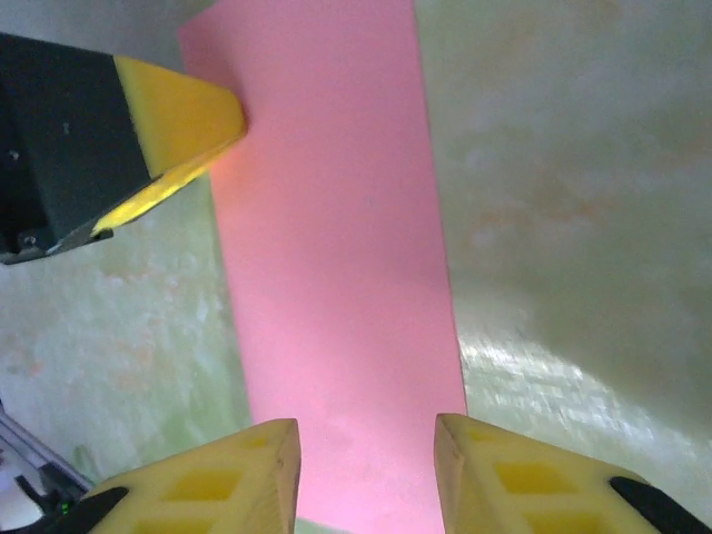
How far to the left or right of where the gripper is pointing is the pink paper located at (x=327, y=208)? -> 1.2 centimetres left
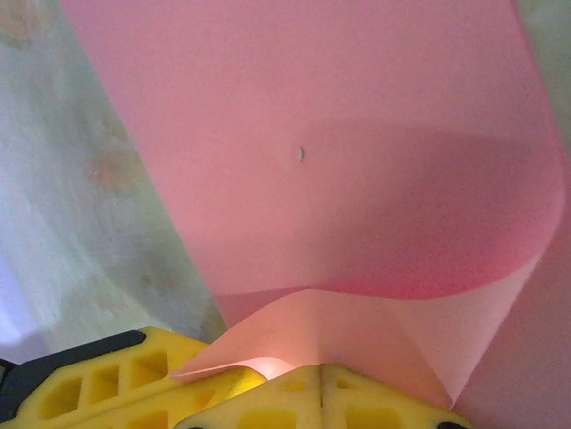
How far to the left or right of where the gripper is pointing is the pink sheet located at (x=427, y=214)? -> 1.6 centimetres right
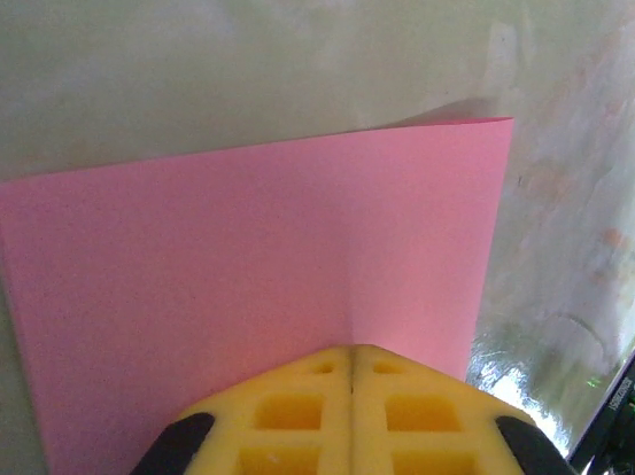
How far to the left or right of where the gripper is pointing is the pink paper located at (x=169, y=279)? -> 2.5 centimetres left
